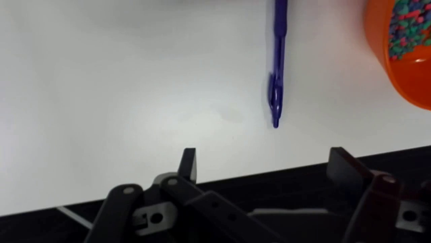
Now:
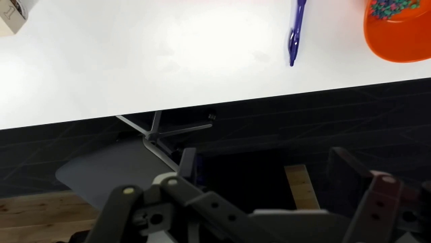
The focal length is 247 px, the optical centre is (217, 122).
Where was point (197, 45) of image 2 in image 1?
[133, 99]
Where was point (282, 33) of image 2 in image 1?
[257, 81]
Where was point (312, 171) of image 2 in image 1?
out of view
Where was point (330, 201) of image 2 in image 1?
out of view
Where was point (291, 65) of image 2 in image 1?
[275, 126]
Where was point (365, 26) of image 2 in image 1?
[385, 53]
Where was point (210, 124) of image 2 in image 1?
hidden
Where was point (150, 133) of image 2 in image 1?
hidden
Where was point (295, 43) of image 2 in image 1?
[278, 94]
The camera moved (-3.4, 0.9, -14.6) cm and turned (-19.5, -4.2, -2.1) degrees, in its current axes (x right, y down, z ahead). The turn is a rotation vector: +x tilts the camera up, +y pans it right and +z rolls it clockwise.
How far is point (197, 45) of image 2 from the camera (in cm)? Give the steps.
In image 1: (133, 99)
Lens distortion: small
Corrected for the turn = (133, 99) rotated by (19.5, 4.2, 2.1) degrees = (148, 6)
Shift in x = 148 - 197 = -49 px
Pixels from centre = 148 - 217 = -69 px
Depth = (focal length * move right - pixels from centre * move ahead) / shift = (247 * (-3.4) - (-69) * (-14.6)) / (-49) = (-839.8 - 1007.4) / (-49) = -1847.2 / (-49) = 37.7 cm
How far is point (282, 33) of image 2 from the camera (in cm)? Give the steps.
In image 1: (257, 81)
Lens distortion: small
Corrected for the turn = (257, 81) rotated by (19.5, 4.2, 2.1) degrees = (286, -14)
Shift in y = -14 - 33 = -47 px
Pixels from centre = -14 - 122 = -136 px
Depth = (focal length * move down - pixels from centre * move ahead) / shift = (247 * 0.9 - (-136) * (-14.6)) / (-47) = (222.3 - 1985.6) / (-47) = -1763.3 / (-47) = 37.5 cm
